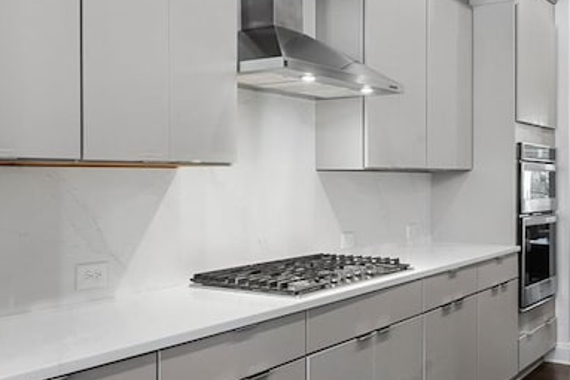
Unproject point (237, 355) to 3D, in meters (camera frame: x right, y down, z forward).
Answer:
(-0.14, 0.49, 2.12)

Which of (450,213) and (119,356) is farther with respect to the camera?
(450,213)

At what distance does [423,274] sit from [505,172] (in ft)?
4.83

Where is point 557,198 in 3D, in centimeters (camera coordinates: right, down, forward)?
(192, 6, 485)

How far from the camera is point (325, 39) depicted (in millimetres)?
3346

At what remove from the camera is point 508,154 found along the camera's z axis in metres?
4.27

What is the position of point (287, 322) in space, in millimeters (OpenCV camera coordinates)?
(12, 431, 2320)

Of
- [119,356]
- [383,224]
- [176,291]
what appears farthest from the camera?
[383,224]

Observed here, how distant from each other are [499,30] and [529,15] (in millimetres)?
301

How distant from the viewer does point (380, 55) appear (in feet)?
11.1

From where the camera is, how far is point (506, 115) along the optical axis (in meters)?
4.27

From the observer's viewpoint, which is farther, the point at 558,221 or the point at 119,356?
the point at 558,221

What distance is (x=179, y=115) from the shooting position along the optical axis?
2326 mm

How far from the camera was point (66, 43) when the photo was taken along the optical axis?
1973mm

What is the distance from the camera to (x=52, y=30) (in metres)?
1.94

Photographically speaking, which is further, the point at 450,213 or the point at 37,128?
the point at 450,213

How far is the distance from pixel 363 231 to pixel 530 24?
1803 mm

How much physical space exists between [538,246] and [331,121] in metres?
1.85

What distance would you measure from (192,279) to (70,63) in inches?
42.8

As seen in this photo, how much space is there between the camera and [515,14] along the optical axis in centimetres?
427

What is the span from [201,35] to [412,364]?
1659mm

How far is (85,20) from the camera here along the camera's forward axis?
79.6 inches

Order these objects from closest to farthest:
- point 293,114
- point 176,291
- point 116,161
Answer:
point 116,161 < point 176,291 < point 293,114
